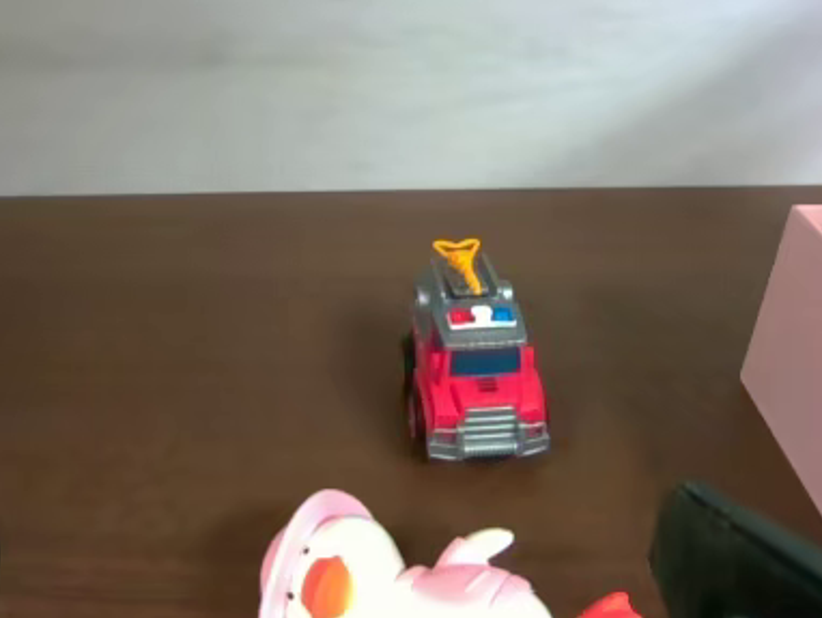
the truck lateral offset = 2.6 inches right
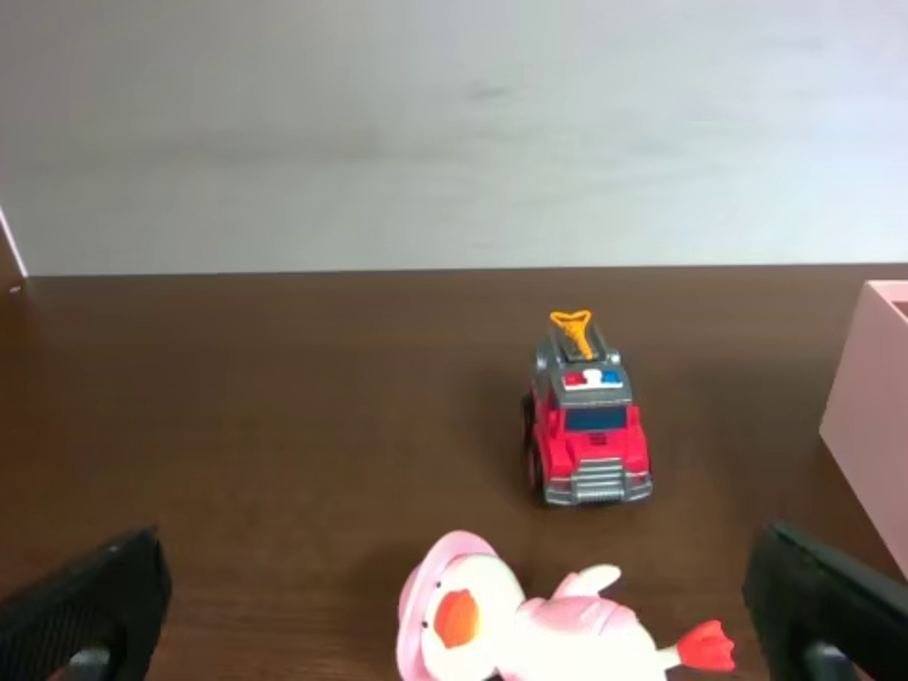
the truck lateral offset = 2.6 inches right
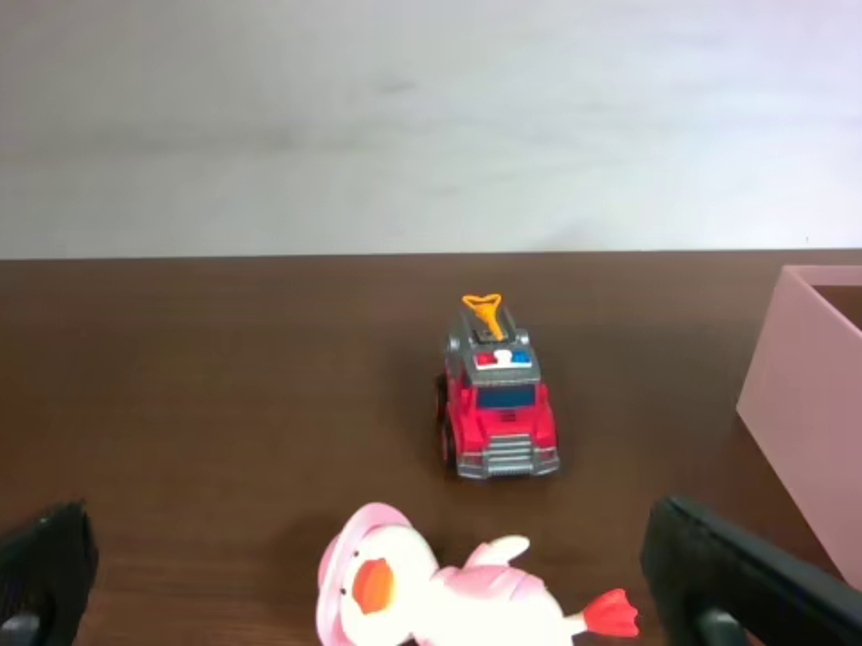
the truck lateral offset = 2.6 inches right
